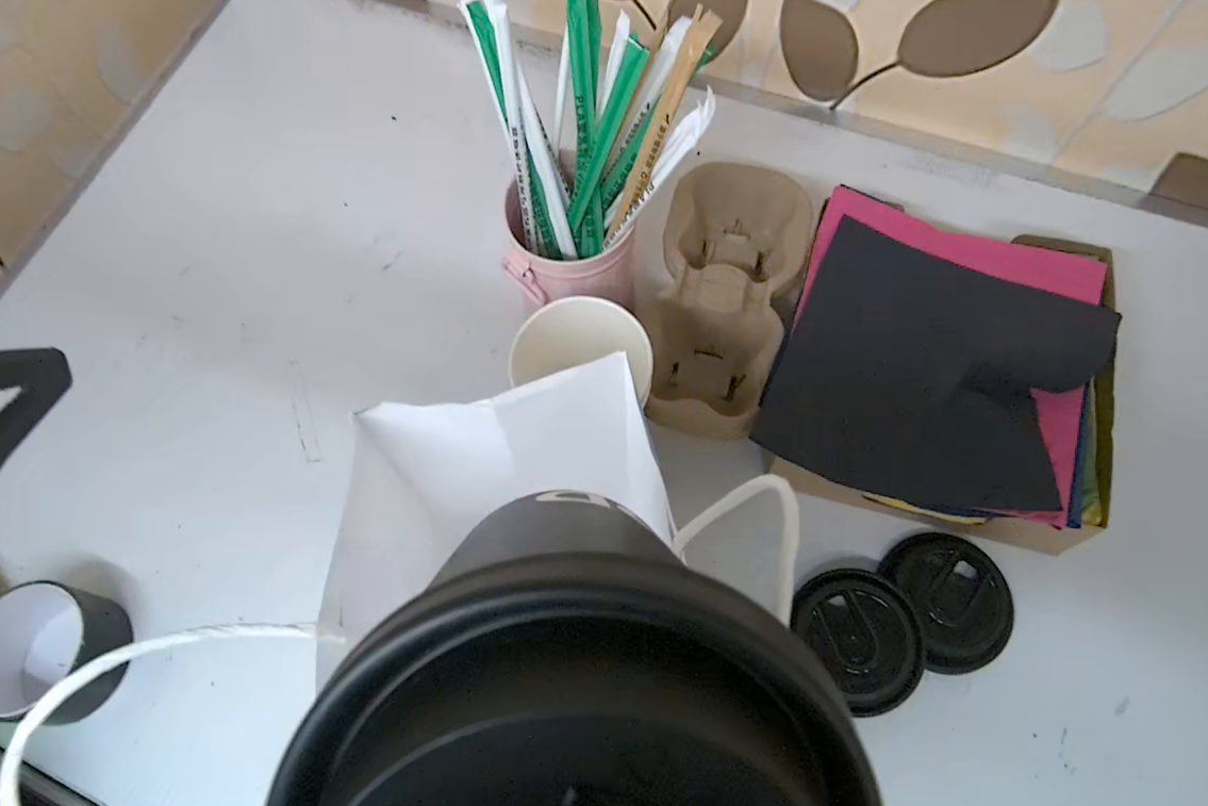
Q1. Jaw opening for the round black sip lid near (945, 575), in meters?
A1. About 0.063 m, judging by the image.

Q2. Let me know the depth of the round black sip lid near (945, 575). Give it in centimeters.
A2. Depth: 48.2 cm.

